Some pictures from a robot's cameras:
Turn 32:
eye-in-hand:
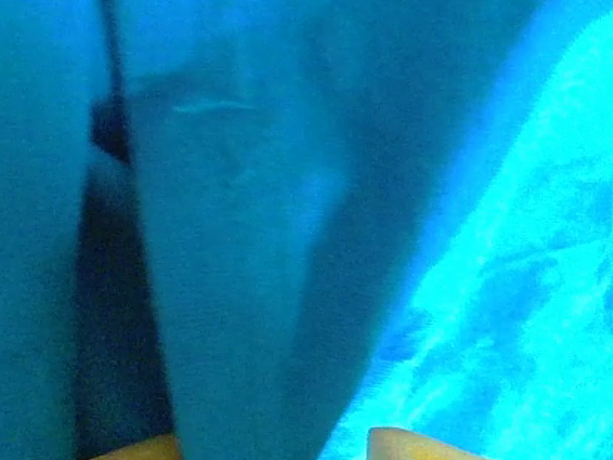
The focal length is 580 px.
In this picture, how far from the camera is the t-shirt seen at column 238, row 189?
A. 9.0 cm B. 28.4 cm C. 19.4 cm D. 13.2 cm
A.
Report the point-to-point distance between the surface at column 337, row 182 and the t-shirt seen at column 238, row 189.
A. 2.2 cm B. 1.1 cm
A.
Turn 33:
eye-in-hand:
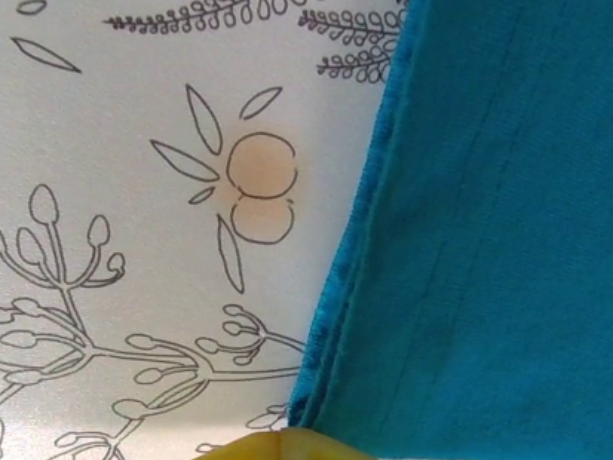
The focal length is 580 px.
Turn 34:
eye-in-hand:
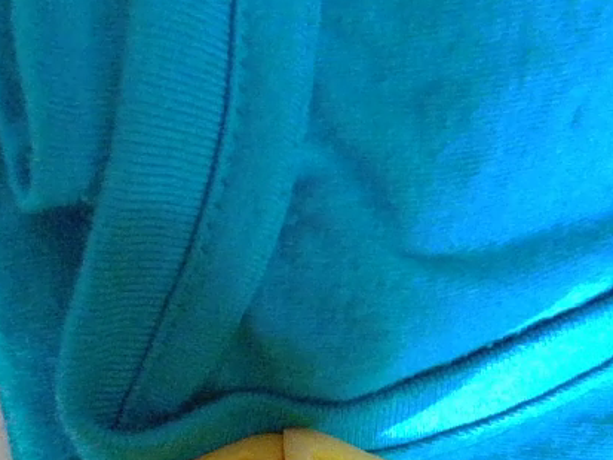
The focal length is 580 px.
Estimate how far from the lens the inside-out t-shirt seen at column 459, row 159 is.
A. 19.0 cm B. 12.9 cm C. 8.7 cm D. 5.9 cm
C.
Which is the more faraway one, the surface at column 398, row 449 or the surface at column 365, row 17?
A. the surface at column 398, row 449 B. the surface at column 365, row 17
A.
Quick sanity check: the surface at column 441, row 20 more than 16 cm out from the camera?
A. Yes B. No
B.
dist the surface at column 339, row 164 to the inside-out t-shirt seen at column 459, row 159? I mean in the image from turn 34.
1.8 cm
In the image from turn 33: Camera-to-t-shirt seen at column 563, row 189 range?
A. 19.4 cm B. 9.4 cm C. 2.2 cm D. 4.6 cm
B.
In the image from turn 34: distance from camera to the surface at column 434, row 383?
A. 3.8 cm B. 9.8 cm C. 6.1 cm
B.
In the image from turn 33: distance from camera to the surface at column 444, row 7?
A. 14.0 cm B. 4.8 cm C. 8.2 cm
C.
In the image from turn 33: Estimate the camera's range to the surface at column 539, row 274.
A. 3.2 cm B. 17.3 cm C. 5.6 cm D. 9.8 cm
D.
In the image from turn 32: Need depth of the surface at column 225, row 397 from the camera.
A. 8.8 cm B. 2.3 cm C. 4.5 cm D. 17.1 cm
A.
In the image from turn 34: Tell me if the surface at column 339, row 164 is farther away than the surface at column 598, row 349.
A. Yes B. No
B.
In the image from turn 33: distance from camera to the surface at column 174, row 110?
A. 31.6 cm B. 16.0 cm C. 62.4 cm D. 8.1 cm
D.
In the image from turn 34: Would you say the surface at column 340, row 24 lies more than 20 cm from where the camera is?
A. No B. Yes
A.
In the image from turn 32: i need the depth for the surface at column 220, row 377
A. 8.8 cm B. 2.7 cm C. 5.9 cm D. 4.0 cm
A.
